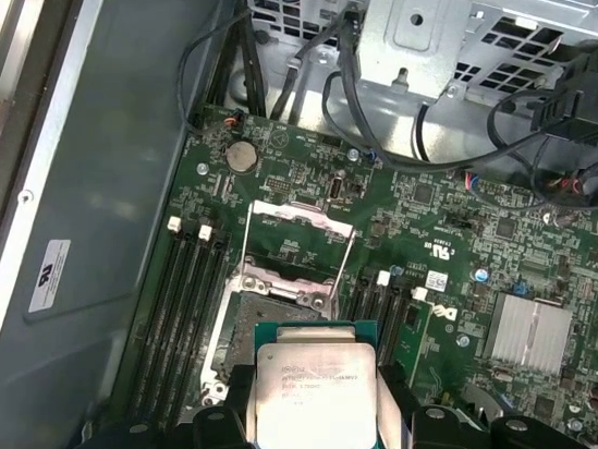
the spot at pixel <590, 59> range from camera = 22.0 centimetres
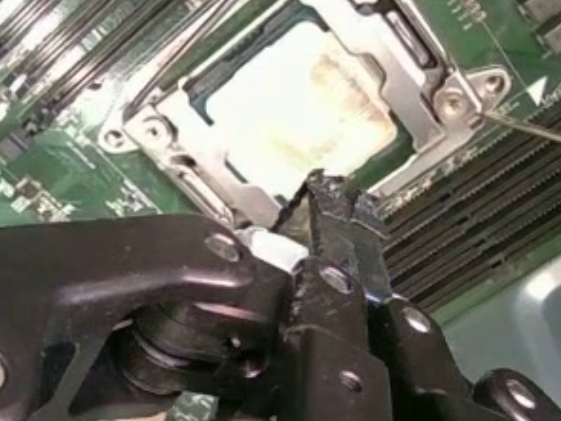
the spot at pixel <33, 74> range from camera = 20.7 centimetres
